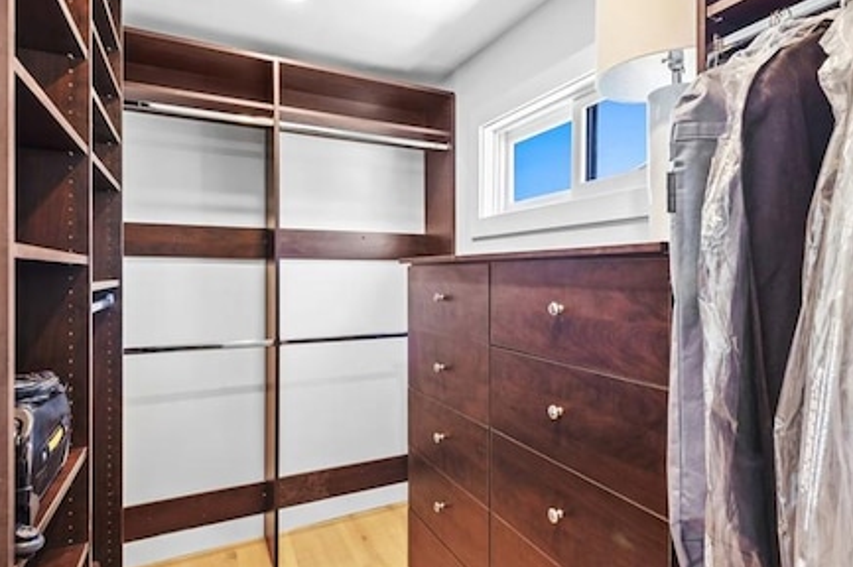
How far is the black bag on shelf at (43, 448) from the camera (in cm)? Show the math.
Edges: (35, 371), (37, 524)
Actual size ~ 26.2 cm
Apparent size = sqrt((37 - 35)**2 + (524 - 371)**2) = 153 px
Focal length ~ 530 px
Depth = focal length * actual size / apparent size = 530 * 26.2 / 153 = 90.8 cm
